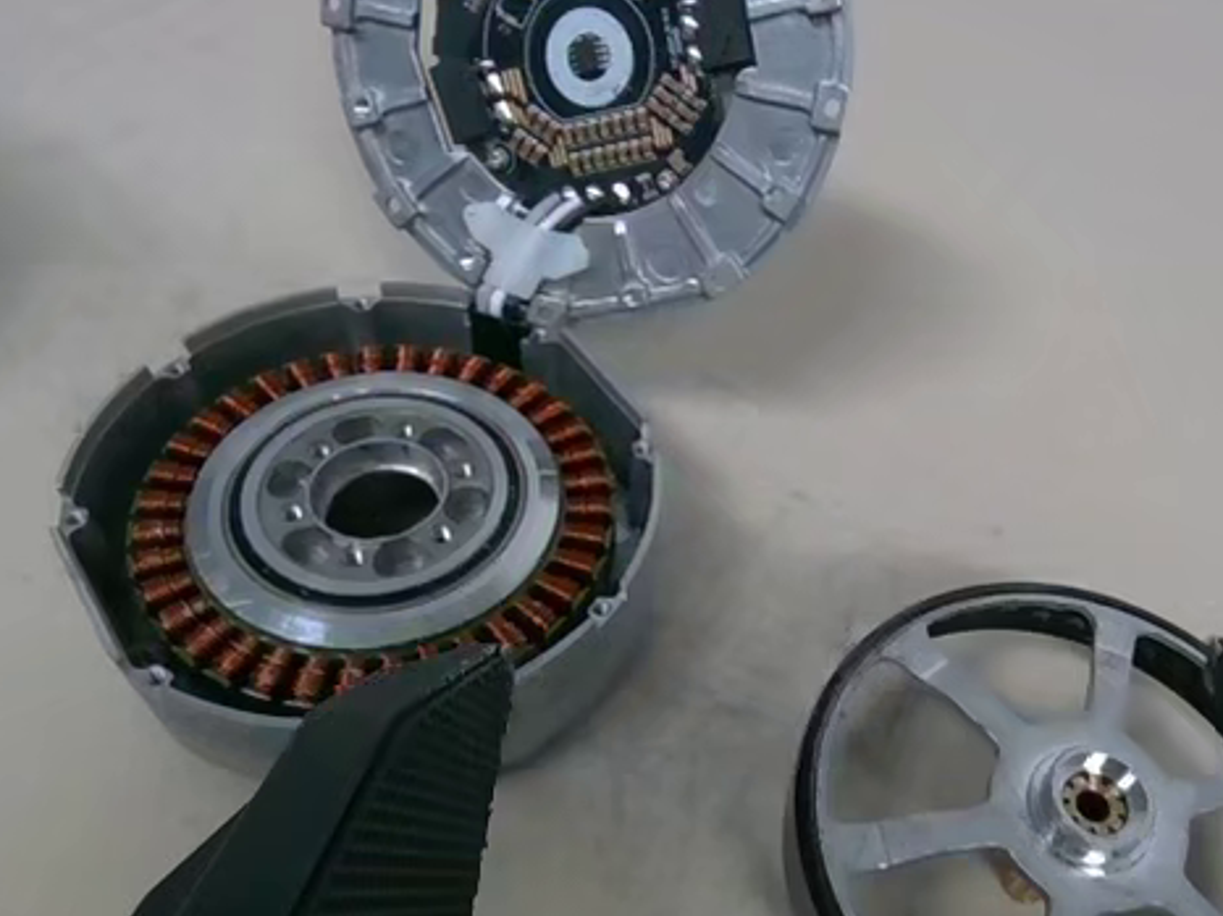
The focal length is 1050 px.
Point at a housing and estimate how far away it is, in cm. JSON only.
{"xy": [363, 513], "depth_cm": 17.5}
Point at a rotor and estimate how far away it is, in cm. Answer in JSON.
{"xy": [1069, 856], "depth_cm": 14.5}
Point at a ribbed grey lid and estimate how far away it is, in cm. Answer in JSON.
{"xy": [589, 93], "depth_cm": 18.5}
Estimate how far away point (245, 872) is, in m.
0.062
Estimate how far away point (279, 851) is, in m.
0.064
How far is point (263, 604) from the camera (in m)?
0.157
